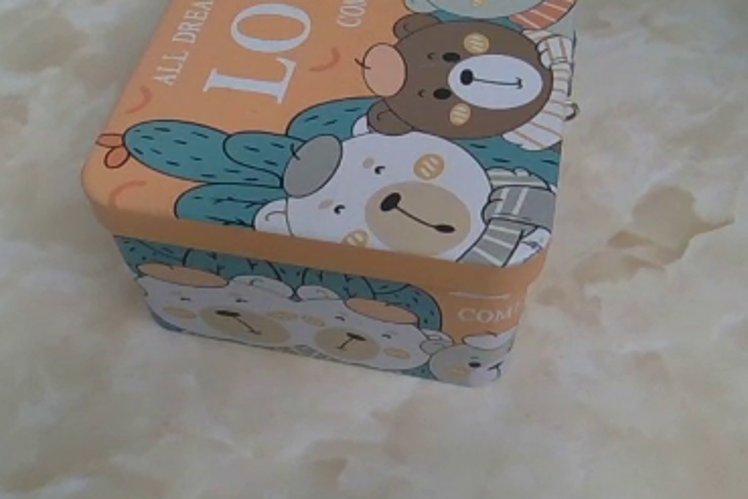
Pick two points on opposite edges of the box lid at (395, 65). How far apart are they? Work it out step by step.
Actual size ≈ 12.8 cm
Edges: (159, 28), (570, 93)
Size in the image = √((570 − 159)² + (93 − 28)²) = 416 px
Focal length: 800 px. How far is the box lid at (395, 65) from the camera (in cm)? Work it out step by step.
Depth = focal length × actual size / size in the image = 800 × 12.8 / 416 = 24.6 cm
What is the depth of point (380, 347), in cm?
24.8
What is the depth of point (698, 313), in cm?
26.5
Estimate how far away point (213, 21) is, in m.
0.254
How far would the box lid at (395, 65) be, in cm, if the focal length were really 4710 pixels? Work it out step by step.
Depth = focal length × actual size / size in the image = 4710 × 12.8 / 416 = 144.9 cm
